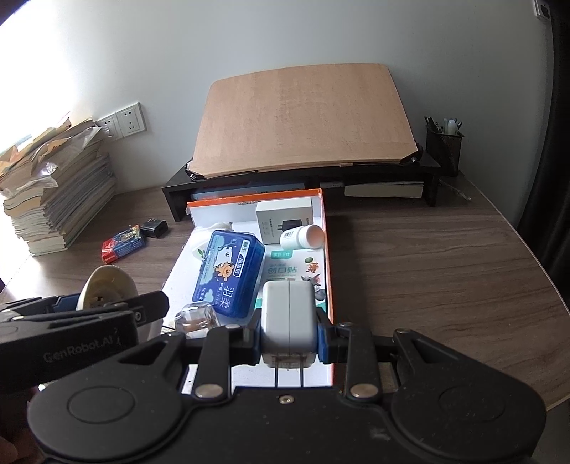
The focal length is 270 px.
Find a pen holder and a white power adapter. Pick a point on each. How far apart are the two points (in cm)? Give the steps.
Pen holder: pixel (444, 150), depth ≈ 47.1 cm
White power adapter: pixel (289, 318), depth ≈ 11.5 cm
Gap across the image ≈ 41.8 cm
Depth gap = 47.1 - 11.5 = 35.6 cm
Distance = √(gap across the image² + depth gap²) = √(41.8² + 35.6²) = 54.9 cm
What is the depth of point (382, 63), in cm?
44.3
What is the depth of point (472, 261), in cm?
30.1
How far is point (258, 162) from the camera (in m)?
0.40
